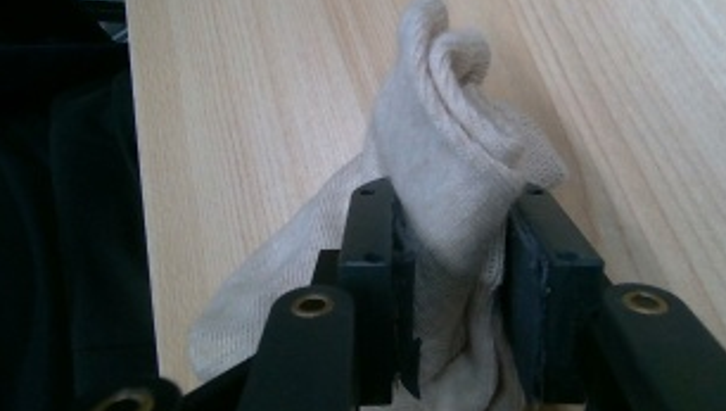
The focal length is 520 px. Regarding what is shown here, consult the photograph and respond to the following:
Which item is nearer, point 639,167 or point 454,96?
point 454,96

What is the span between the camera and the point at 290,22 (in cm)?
17.6

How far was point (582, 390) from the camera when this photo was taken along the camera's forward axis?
0.243 feet

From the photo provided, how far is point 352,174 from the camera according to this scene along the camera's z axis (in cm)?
12.5

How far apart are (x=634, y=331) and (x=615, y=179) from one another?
61 millimetres

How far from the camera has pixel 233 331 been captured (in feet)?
0.385

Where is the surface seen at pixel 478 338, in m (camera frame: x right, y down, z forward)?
(0.020, 0.023, 0.091)

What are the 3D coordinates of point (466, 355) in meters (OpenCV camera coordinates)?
(0.019, 0.027, 0.093)

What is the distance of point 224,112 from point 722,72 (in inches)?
5.67

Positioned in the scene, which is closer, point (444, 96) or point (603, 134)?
point (444, 96)

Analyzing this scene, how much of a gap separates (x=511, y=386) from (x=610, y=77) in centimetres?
7.8

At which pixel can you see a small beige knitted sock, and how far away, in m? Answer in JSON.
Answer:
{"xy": [440, 195], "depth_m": 0.088}

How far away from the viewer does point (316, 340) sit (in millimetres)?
64

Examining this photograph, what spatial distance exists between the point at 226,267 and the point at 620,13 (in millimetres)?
128

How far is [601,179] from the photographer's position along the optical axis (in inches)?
4.50

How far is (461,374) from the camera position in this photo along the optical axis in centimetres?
9.2

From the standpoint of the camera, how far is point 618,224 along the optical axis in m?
0.110

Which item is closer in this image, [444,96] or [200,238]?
[444,96]
